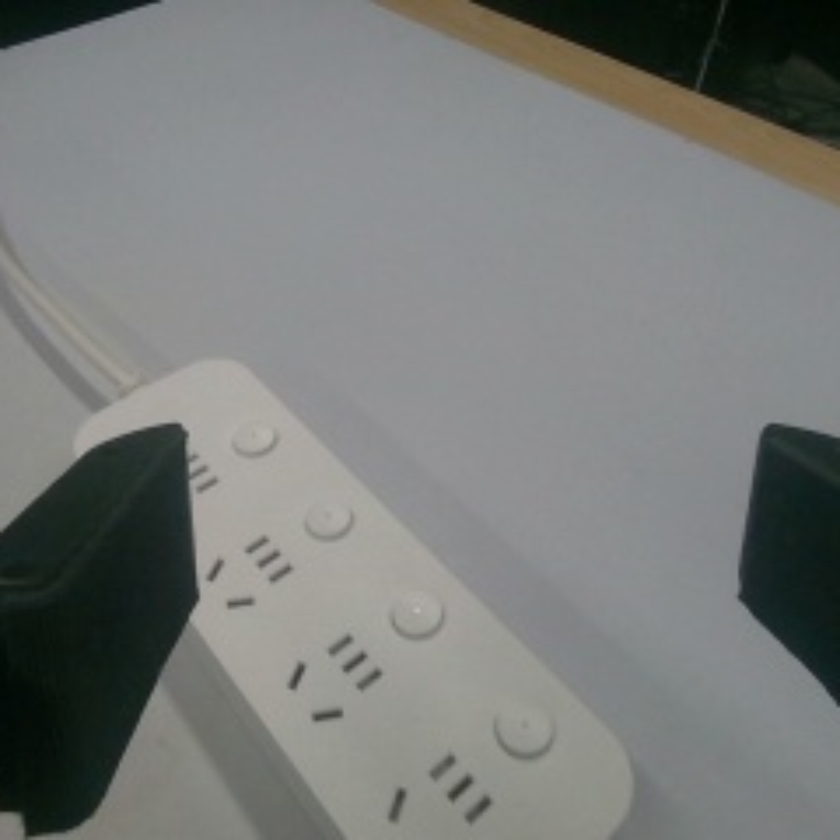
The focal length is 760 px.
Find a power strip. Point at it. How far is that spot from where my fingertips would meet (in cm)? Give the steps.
Where the fingertips would meet: pixel (444, 464), depth ≈ 11.2 cm
Power strip: pixel (428, 733), depth ≈ 19.3 cm
Ahead = object depth − fingertip depth = 19.3 − 11.2 = 8.1 cm
Right of the fingertips ≈ 0.3 cm
Down from the fingertips ≈ 7.3 cm
Straight-line distance = √(ahead² + right² + down²) = √(8.1² + 0.3² + 7.3²) = 10.9 cm
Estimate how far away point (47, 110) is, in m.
0.472
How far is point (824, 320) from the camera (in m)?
0.347
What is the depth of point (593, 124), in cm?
46.1
